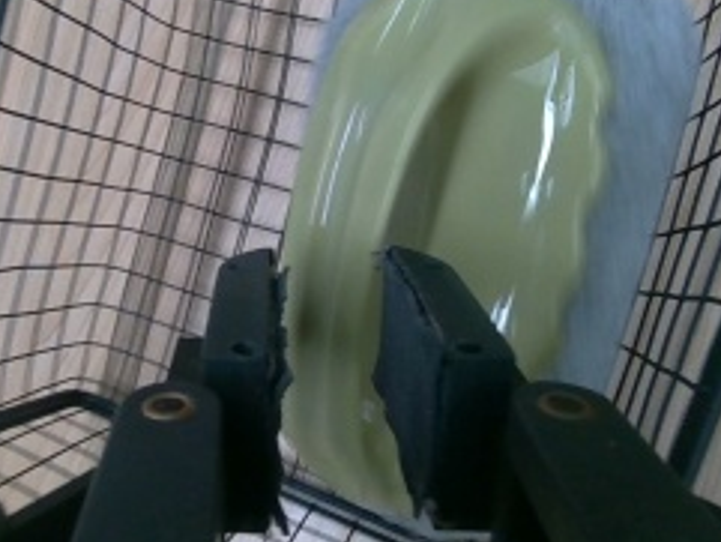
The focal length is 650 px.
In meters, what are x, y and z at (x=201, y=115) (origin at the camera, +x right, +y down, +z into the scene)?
(-0.051, -0.049, 0.201)

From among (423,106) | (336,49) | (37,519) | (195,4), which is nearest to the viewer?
(37,519)

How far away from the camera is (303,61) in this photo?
194mm

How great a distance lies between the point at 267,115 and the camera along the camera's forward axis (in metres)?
0.20

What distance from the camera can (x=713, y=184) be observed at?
174 millimetres

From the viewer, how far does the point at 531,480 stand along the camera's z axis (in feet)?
0.23

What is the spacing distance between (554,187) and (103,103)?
149mm

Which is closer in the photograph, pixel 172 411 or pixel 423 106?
pixel 172 411

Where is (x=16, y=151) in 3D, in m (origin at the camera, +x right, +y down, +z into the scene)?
(-0.121, -0.042, 0.213)

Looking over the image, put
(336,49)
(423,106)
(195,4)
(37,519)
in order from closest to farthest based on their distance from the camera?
(37,519) < (423,106) < (336,49) < (195,4)

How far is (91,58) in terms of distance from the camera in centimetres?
20.7

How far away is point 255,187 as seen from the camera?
0.649 ft

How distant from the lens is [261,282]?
9.1 cm

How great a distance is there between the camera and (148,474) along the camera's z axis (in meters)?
0.06

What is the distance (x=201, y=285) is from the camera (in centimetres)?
20.2

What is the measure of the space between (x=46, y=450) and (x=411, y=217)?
0.542 feet

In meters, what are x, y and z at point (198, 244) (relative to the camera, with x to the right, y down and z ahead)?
(-0.052, -0.009, 0.202)

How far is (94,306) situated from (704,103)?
186 millimetres

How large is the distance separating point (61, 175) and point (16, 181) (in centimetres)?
1.9

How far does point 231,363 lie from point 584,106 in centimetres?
9.1

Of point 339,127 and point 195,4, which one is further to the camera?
point 195,4

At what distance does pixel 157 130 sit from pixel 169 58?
0.02 meters

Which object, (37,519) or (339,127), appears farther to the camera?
(339,127)
